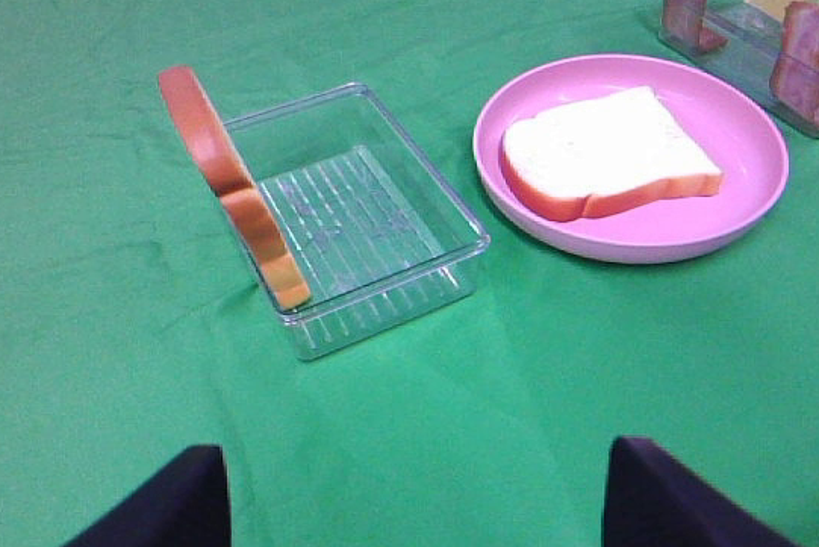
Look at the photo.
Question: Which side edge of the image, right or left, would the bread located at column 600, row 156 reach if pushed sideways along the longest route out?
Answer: left

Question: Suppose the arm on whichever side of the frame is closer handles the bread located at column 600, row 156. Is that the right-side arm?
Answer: yes

